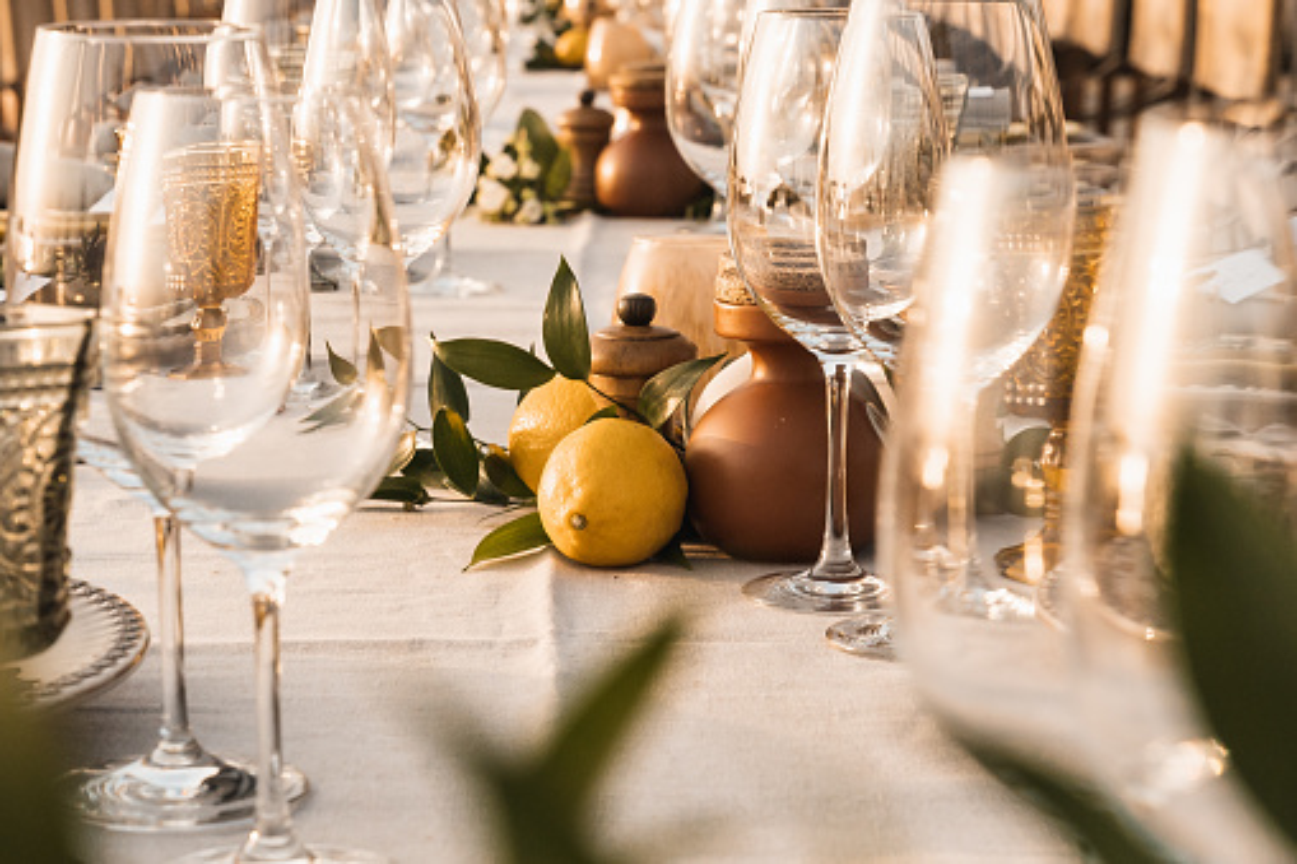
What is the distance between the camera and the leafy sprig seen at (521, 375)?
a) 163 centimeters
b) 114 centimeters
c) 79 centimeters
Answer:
b
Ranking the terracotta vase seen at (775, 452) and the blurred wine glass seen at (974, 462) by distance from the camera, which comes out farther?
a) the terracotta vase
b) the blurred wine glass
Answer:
a
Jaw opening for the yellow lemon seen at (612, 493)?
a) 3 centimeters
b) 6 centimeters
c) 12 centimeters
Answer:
b
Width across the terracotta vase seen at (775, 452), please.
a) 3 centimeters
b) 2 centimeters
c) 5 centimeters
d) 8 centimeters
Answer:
d
